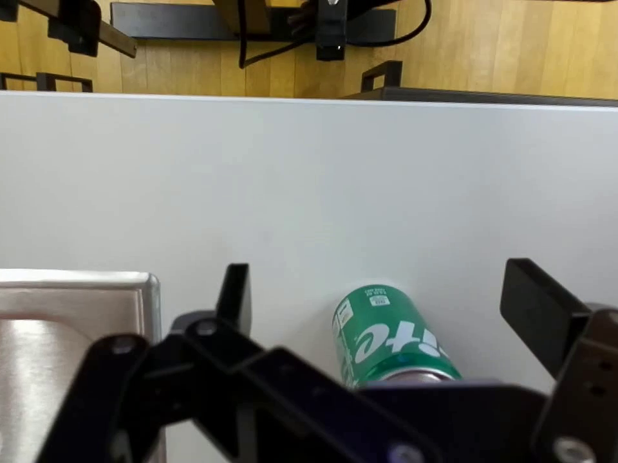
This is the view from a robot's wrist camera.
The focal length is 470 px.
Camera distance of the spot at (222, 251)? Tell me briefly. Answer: 11.9 in from the camera.
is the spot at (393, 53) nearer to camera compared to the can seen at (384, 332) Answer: No.
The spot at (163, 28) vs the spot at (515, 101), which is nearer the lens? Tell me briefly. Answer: The spot at (515, 101).
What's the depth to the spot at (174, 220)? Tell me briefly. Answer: 11.7 in.
